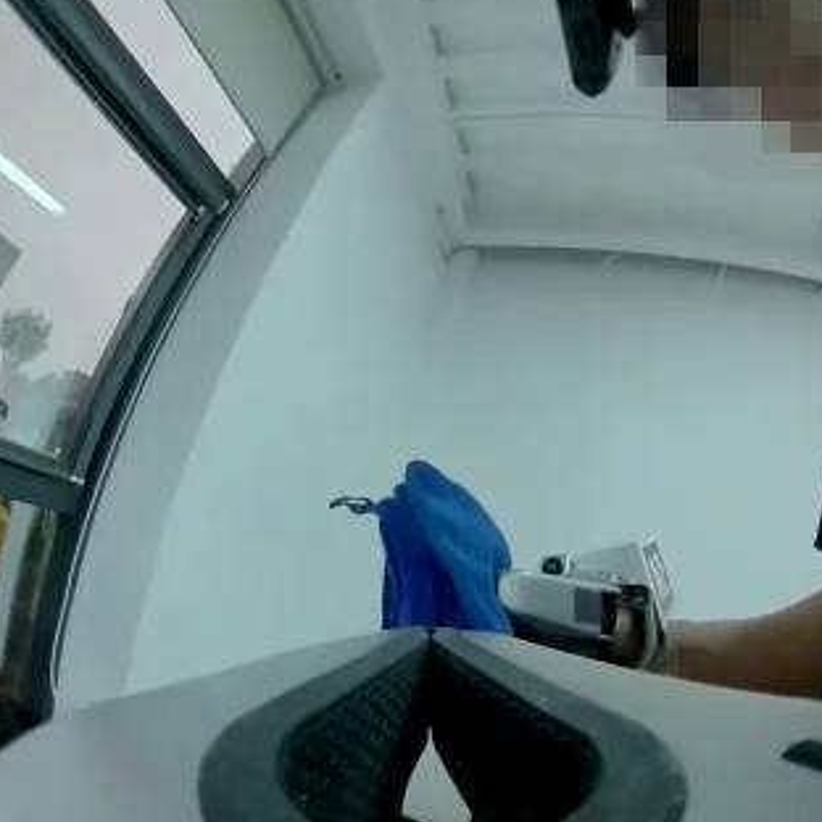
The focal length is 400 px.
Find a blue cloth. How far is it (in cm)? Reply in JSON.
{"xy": [441, 546], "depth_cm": 18.6}
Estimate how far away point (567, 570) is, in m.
0.29
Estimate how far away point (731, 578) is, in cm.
115.8
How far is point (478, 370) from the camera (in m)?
1.68
